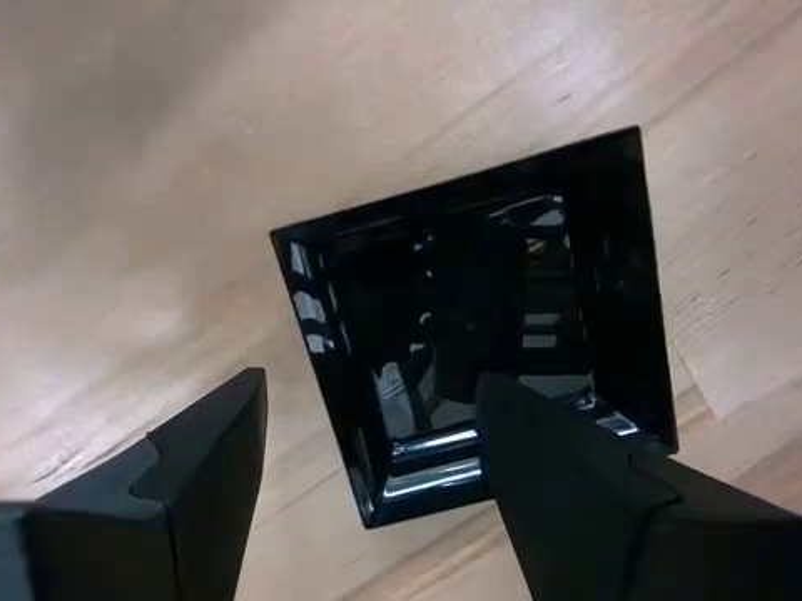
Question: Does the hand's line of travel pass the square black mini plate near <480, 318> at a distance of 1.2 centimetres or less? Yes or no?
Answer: No

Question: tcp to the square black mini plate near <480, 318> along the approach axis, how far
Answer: 6 millimetres

